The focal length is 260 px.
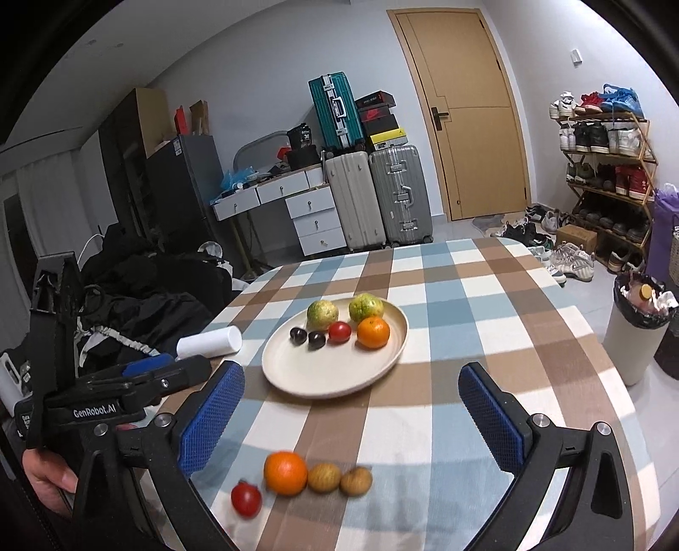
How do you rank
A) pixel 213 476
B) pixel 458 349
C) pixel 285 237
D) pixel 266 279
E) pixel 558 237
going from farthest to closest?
pixel 285 237
pixel 558 237
pixel 266 279
pixel 458 349
pixel 213 476

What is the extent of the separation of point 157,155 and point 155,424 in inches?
105.21

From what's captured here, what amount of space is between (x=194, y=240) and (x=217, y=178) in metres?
0.65

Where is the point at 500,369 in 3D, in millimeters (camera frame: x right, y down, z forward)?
(168, 86, 252)

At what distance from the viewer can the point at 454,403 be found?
0.24m

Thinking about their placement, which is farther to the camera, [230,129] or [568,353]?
[230,129]

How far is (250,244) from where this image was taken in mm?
2439

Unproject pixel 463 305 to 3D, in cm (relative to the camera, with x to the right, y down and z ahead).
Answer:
(17.1, 1.9, 37.7)

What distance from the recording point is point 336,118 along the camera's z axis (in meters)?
1.57

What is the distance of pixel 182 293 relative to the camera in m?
0.74

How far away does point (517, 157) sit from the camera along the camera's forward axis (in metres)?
1.90

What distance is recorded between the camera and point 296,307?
1.679 ft

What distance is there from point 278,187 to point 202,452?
201.1 cm

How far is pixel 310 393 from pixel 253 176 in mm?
2178

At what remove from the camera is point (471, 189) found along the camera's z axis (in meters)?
2.14

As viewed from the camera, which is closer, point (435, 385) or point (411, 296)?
point (435, 385)

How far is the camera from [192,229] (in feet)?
6.45
